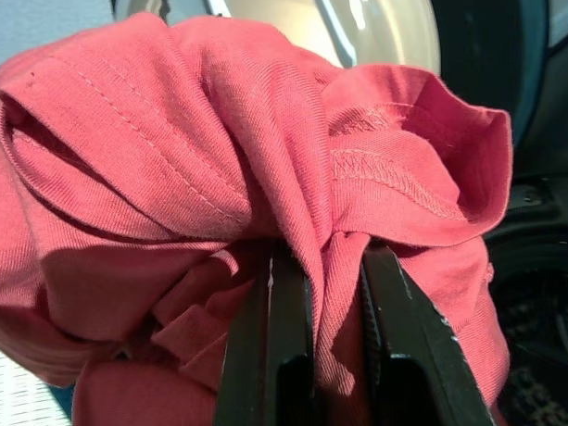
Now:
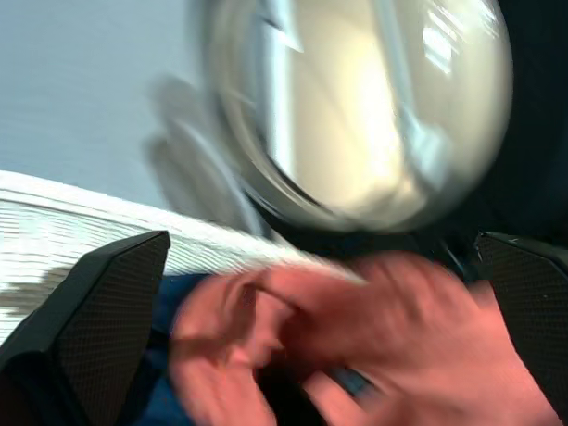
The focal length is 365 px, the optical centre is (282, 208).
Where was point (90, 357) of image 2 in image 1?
on the gripper
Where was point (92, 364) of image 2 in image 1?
on the gripper
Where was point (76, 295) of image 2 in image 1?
on the gripper
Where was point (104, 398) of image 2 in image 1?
on the gripper
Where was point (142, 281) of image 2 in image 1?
on the gripper
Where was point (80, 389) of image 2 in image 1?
on the gripper
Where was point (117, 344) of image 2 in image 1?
on the gripper
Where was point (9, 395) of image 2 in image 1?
on the gripper
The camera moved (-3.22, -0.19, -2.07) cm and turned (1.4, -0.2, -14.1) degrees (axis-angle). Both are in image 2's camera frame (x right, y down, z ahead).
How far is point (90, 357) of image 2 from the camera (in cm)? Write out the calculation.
Match in image 1: it moves with the camera, so can't triangulate
Depth ≈ 7.2 cm
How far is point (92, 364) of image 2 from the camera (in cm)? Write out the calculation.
Match in image 1: it moves with the camera, so can't triangulate
Depth ≈ 7.2 cm
